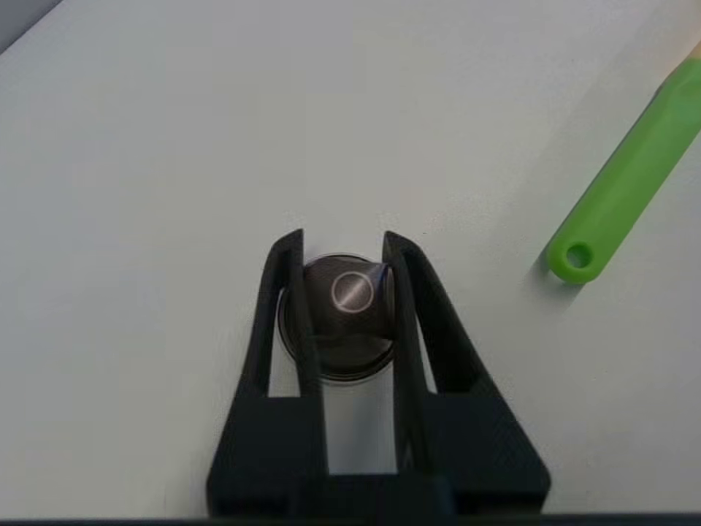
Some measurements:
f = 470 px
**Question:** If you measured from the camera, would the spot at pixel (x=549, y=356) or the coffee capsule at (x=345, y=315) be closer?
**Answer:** coffee capsule at (x=345, y=315)

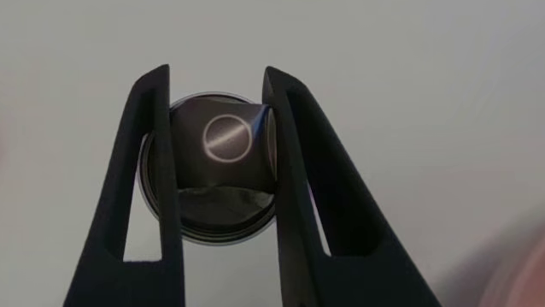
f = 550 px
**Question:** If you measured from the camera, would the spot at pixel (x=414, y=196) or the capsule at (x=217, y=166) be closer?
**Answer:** capsule at (x=217, y=166)

